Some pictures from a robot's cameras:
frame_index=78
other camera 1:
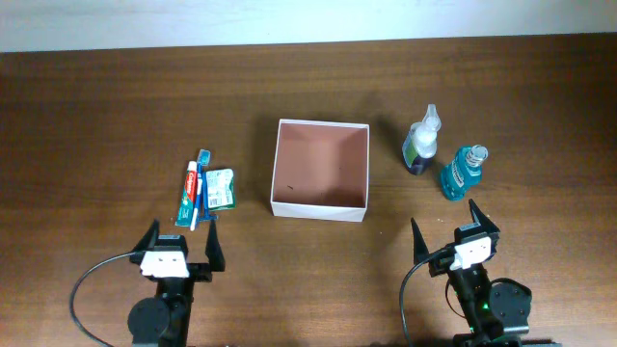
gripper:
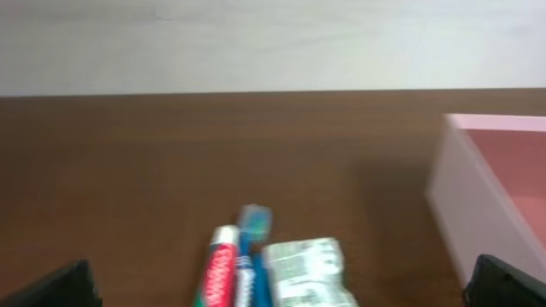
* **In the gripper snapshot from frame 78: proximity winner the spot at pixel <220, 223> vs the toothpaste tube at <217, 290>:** The toothpaste tube at <217, 290>.
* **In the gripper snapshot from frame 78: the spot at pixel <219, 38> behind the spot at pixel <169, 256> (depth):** 24.8cm.
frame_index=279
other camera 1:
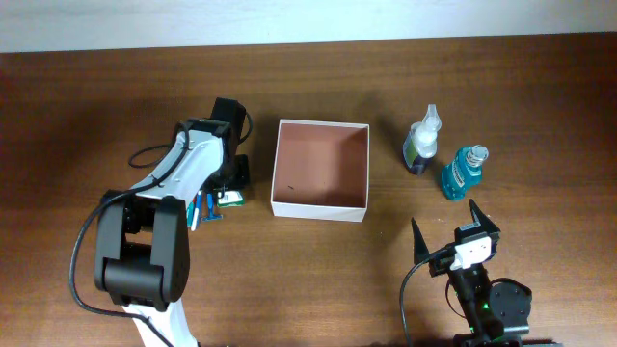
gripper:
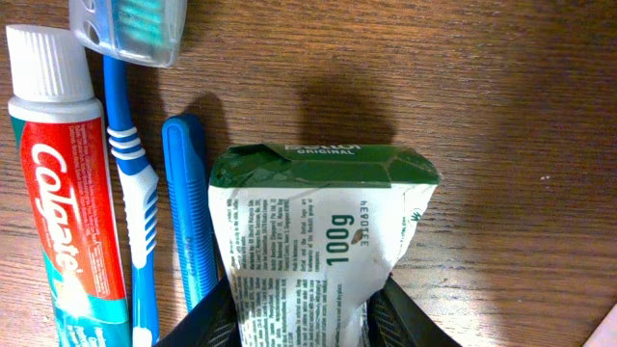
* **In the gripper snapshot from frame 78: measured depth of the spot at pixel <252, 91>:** 62.7cm.
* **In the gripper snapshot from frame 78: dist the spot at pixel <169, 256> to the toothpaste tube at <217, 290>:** 7.2cm.
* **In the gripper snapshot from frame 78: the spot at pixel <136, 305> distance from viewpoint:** 28.9cm.
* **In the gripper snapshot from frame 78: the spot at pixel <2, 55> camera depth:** 58.3cm.
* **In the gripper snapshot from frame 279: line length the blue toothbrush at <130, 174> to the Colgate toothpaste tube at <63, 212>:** 2.3cm.
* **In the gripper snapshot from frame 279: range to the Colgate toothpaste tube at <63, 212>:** 9.7cm.
